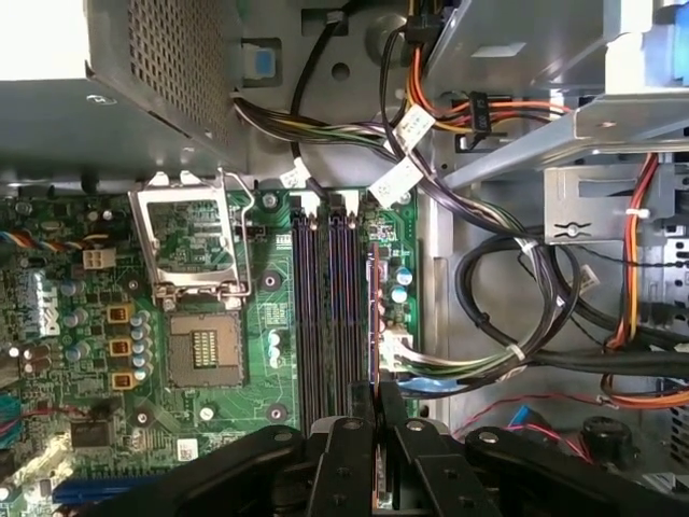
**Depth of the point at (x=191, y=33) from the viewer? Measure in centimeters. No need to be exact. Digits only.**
15

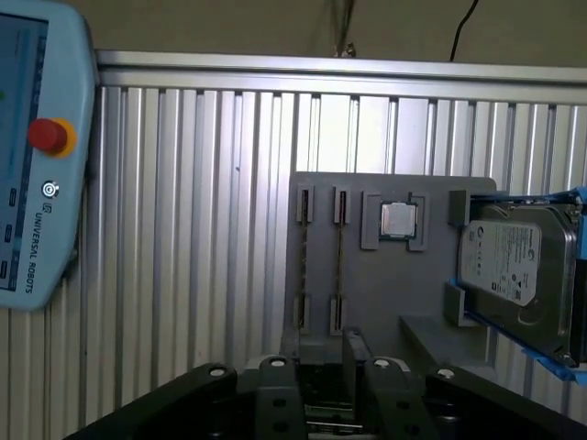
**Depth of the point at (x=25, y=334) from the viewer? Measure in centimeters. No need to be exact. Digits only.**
39

